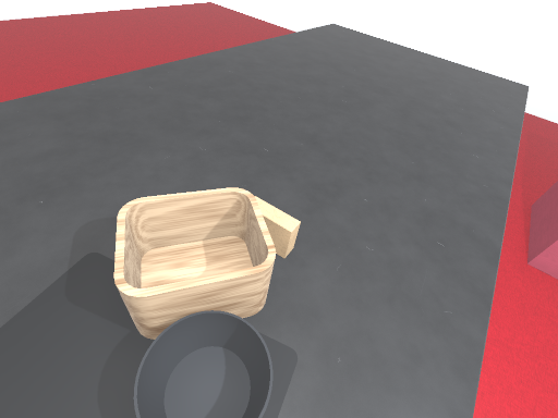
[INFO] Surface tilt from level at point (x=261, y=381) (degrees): 74 deg
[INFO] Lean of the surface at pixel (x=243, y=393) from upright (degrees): 89 deg
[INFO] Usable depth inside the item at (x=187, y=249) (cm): 8 cm
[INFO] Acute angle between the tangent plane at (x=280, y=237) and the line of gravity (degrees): 0 deg
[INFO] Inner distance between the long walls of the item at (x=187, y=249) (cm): 10 cm
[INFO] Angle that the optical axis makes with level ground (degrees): 44 deg
